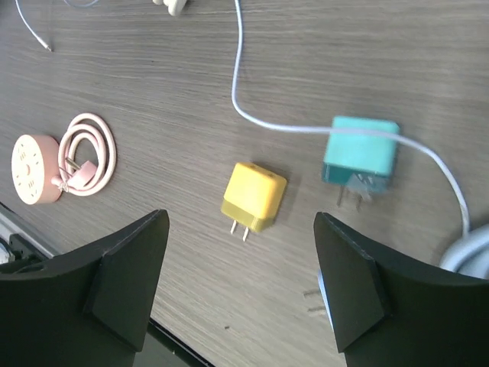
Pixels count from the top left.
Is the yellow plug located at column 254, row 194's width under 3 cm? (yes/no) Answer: no
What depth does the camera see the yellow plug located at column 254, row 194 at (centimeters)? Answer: 23.1 cm
